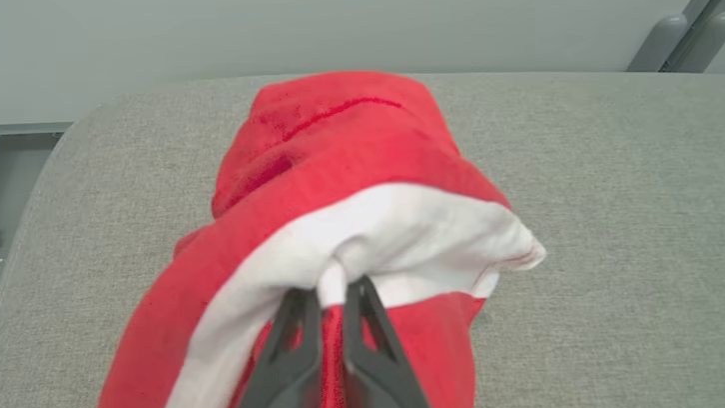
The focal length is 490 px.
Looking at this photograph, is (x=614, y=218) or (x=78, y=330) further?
(x=614, y=218)

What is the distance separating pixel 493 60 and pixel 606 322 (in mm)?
485

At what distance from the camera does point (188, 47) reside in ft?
2.030

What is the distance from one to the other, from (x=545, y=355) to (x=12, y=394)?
10.46 inches

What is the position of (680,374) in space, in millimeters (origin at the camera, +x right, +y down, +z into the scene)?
(157, 84, 237)

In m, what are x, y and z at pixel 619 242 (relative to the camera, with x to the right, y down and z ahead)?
(0.147, 0.022, 0.282)

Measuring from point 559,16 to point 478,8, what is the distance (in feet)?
0.338

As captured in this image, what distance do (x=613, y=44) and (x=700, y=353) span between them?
0.525m

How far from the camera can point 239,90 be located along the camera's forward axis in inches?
14.79

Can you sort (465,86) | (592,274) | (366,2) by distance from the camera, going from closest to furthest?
(592,274), (465,86), (366,2)

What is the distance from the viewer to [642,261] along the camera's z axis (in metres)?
0.275

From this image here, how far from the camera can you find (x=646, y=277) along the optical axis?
26.9cm

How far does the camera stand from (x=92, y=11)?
1.863ft

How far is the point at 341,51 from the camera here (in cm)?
63.9

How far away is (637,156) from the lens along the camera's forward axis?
32.6 centimetres

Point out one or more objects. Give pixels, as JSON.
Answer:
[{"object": "red garment", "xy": [345, 159]}]

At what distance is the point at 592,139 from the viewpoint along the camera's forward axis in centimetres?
33.6
